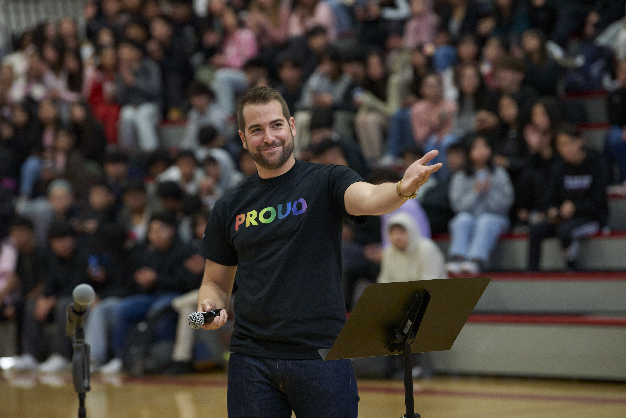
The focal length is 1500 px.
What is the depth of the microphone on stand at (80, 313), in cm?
699.6
